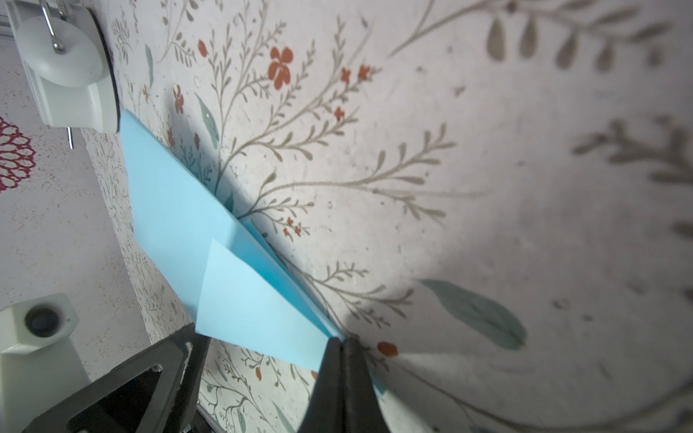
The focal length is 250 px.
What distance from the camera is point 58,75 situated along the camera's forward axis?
0.20 metres

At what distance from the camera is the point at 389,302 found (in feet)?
0.26

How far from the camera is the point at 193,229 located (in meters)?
0.14

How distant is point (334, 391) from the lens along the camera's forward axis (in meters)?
0.07

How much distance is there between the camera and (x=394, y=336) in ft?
0.27

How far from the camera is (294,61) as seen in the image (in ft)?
0.27

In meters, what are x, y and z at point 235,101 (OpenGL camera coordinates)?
(-0.051, 0.049, -0.112)

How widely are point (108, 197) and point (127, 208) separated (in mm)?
177

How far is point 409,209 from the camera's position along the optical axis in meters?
0.07

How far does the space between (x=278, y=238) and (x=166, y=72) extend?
132 mm

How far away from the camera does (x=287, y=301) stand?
0.11 meters

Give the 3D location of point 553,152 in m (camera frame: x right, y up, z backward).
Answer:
(0.039, 0.011, -0.046)

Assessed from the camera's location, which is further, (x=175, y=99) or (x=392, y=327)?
(x=175, y=99)

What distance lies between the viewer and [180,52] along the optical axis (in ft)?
0.45

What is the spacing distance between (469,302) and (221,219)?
0.11 meters

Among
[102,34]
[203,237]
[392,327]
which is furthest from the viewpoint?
[102,34]

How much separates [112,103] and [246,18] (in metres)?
0.26

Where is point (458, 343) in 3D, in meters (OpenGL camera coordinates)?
(0.031, -0.032, -0.068)

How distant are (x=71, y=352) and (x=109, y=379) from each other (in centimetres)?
6.8

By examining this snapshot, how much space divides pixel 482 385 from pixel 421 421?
0.097ft

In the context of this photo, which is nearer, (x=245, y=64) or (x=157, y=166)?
(x=245, y=64)

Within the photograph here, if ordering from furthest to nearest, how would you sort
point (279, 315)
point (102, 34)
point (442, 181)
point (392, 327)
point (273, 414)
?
point (102, 34)
point (273, 414)
point (279, 315)
point (392, 327)
point (442, 181)

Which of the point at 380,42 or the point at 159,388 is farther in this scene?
the point at 159,388
